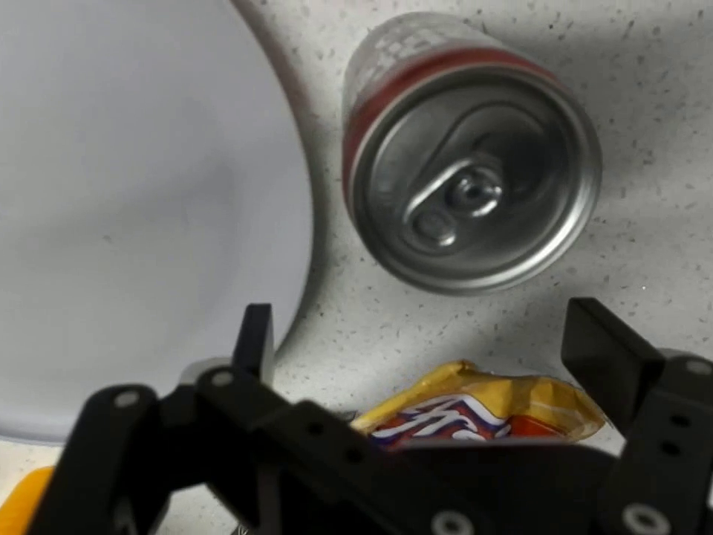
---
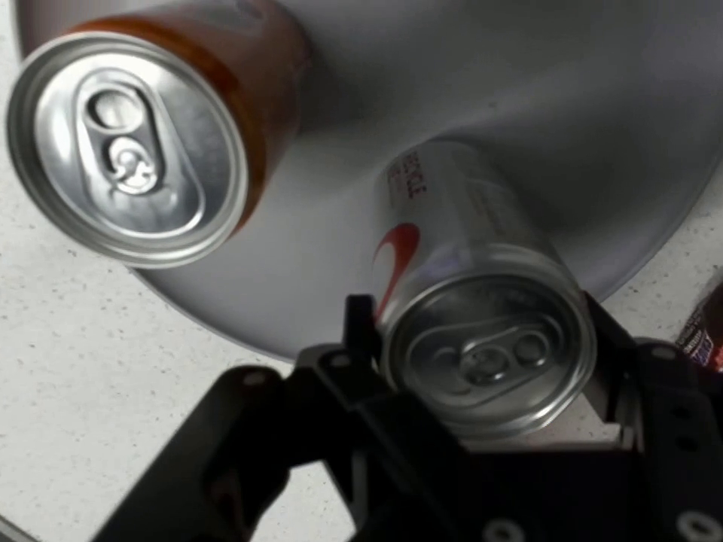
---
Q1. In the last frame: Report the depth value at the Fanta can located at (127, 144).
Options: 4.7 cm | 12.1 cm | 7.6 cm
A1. 12.1 cm

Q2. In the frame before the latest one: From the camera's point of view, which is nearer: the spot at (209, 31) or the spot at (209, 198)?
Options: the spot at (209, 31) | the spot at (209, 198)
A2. the spot at (209, 31)

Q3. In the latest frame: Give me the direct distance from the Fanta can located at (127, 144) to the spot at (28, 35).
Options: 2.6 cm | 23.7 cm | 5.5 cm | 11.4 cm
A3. 11.4 cm

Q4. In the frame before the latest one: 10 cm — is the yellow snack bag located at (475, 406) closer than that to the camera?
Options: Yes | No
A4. No

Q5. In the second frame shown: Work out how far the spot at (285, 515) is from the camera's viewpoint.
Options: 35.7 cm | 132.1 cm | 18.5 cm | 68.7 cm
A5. 35.7 cm

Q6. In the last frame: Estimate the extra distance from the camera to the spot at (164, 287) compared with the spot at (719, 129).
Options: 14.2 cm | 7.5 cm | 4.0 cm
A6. 4.0 cm

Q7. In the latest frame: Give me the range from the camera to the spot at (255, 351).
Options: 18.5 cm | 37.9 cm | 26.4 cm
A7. 26.4 cm

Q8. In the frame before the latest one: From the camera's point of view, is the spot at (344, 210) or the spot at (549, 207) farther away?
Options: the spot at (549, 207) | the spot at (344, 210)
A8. the spot at (344, 210)

